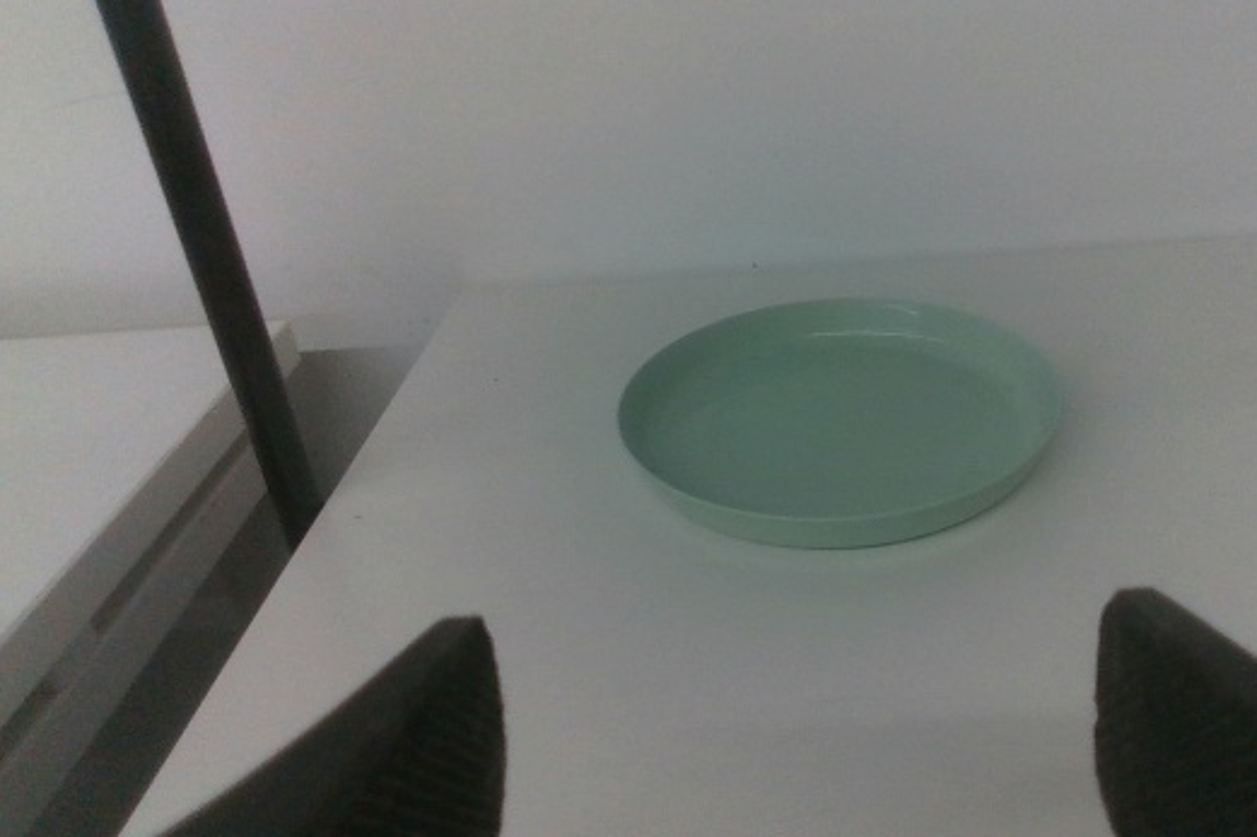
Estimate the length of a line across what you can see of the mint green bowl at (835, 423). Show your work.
Actual span ≈ 18.4 cm
Edges: (621, 423), (1055, 423)
Apparent span = 1055 - 621 = 434 px
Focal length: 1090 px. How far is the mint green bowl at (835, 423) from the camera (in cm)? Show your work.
Distance from the camera = focal length × actual span / apparent span = 1090 × 18.4 / 434 = 46.2 cm
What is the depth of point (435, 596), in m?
0.401
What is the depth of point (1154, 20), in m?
0.576
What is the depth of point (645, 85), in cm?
59.8
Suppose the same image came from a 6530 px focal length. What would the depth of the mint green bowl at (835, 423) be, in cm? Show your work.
Distance from the camera = focal length × actual span / apparent span = 6530 × 18.4 / 434 = 276.8 cm
